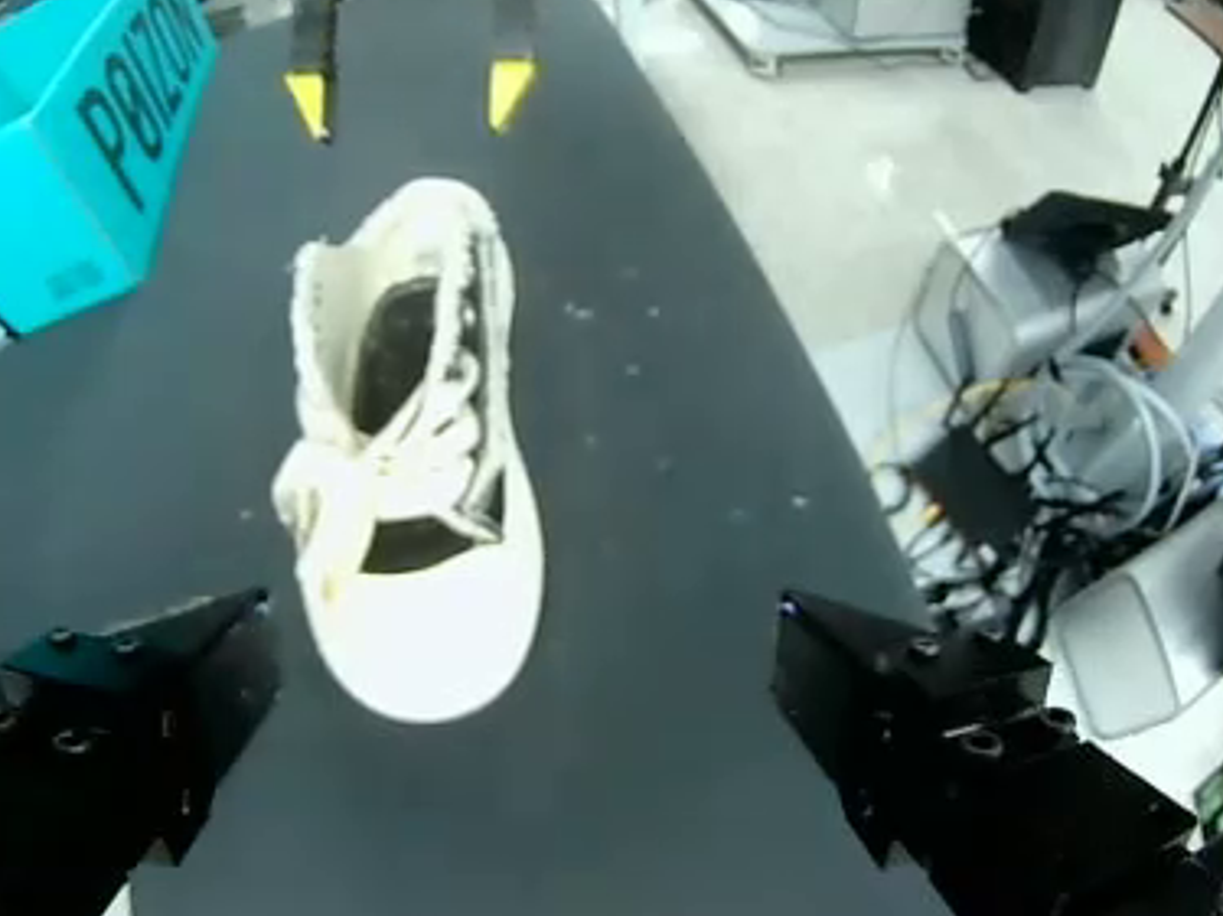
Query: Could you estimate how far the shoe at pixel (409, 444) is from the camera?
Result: 233 mm or so.
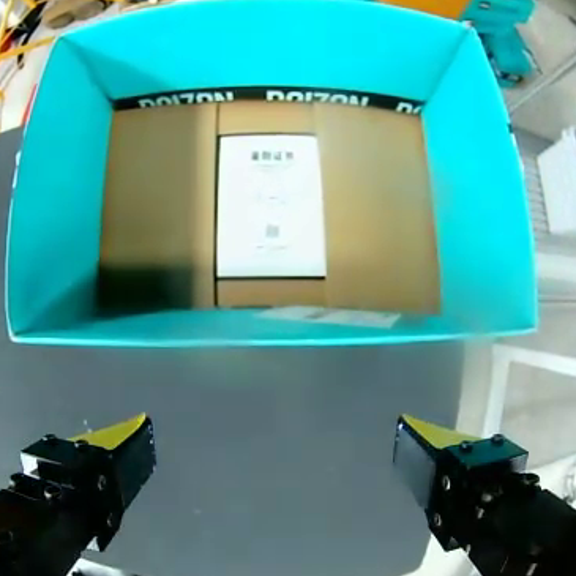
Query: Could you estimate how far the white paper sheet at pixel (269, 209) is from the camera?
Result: 348 mm or so.
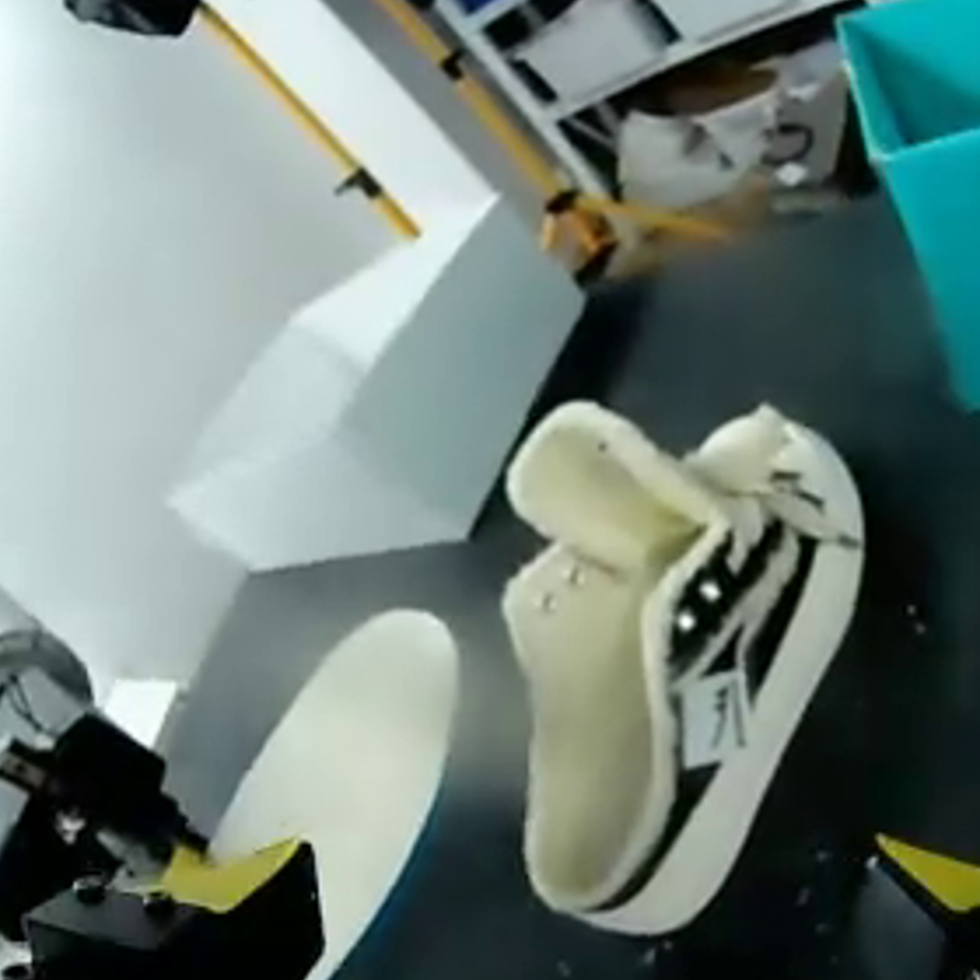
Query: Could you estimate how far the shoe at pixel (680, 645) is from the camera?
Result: 272 mm or so.
